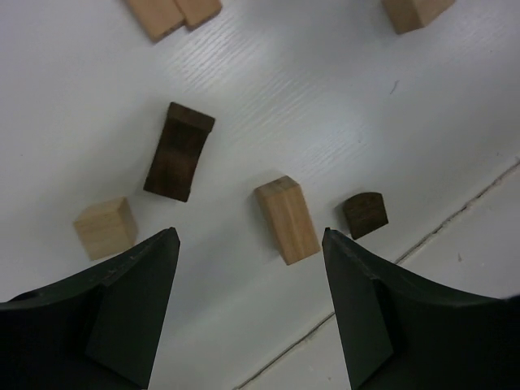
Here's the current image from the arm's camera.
To crop away whatever lies beyond the dark arch block seen at (179, 152), on the side opposite the tan bar, which edge of the image would you trim, right or left?
(1) right
(2) left
2
Suppose you trimmed away the right half of the picture. Would most of the dark arch block seen at (179, 152) remain?
(1) no
(2) yes
2
Would the tan cube seen at (106, 228) get closer to the centre if the camera's view shifted right?
(1) yes
(2) no
2
To set a block down between the tan bar and the tan cube seen at (106, 228) in the image, which side of the tan cube seen at (106, 228) should it go on, right or left?
(1) right
(2) left
1
Sorting by position in the frame with the highest in the image listed first, which of the tan bar or the dark arch block seen at (179, 152) comes first?
(1) the tan bar
(2) the dark arch block
2
